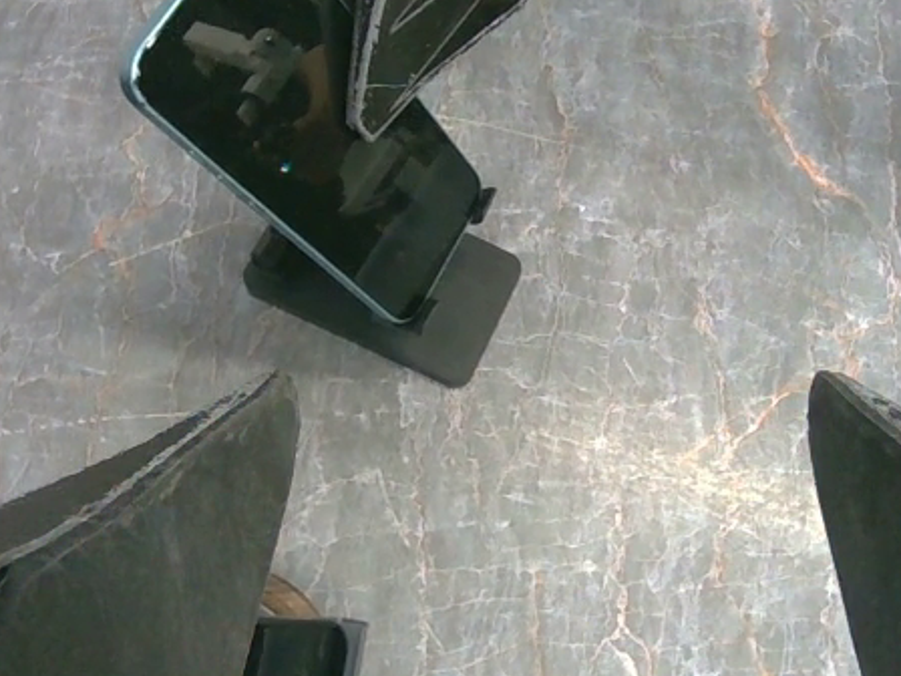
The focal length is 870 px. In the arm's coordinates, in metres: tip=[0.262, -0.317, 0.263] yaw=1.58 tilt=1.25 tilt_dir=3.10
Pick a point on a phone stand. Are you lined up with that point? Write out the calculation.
Phone stand: at (467, 294)
Where the gripper would land, going straight down: (484, 533)
Gap right in the image ≈ -0.011 m
Gap up in the image ≈ 0.109 m
Image right, in the arm's axes = (cos(yaw), sin(yaw)) = (cos(1.58), sin(1.58)) = (-0.009, 1.000)
Image up, in the arm's axes = (-sin(yaw), cos(yaw)) = (-1.000, -0.009)
Move = gap right · image right + gap up · image up = -0.011 · (-0.009, 1.000) + 0.109 · (-1.000, -0.009) = (-0.109, -0.012) m
Goal = tip + move = (0.262, -0.317) + (-0.109, -0.012) = (0.153, -0.329) m
Distance to move = √((-0.109)² + (-0.012)²) = 0.110 m
Lined up (within 0.02 m)? 0.110 ≥ 0.02, so no
